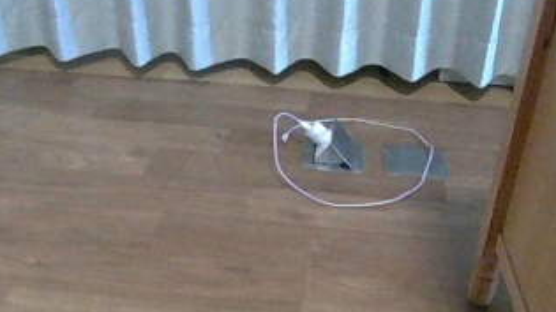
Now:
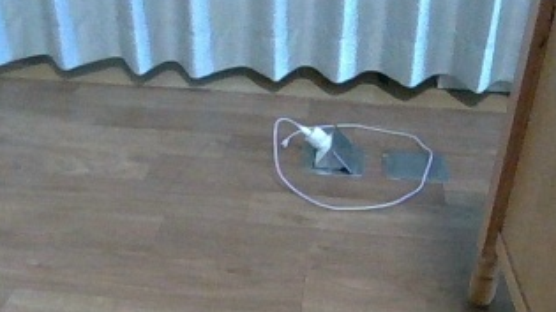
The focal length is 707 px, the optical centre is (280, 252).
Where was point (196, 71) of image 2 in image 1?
[195, 63]
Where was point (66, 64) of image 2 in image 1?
[63, 55]
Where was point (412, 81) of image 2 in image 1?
[413, 75]
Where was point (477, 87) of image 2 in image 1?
[479, 81]
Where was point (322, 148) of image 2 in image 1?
[321, 143]
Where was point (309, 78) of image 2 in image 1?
[309, 71]
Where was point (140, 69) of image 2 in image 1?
[139, 61]
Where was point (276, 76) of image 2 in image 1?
[276, 69]
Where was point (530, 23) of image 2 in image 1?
[533, 24]
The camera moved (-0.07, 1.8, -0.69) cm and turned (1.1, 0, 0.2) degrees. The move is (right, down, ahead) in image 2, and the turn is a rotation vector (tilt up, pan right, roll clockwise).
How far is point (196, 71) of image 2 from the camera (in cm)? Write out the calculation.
Same point in image 1: (195, 63)
Lens distortion: small
Corrected for the turn = (195, 63) rotated by (-1.1, 0, -0.2) degrees = (195, 78)
Shift in y = 78 - 71 = 7 px, too small to triangulate
Depth ~ 164.1 cm
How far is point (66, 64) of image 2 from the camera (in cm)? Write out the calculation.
Same point in image 1: (63, 55)
Lens distortion: small
Corrected for the turn = (63, 55) rotated by (-1.1, 0, -0.2) degrees = (63, 70)
Shift in y = 70 - 64 = 6 px, too small to triangulate
Depth ~ 165.7 cm
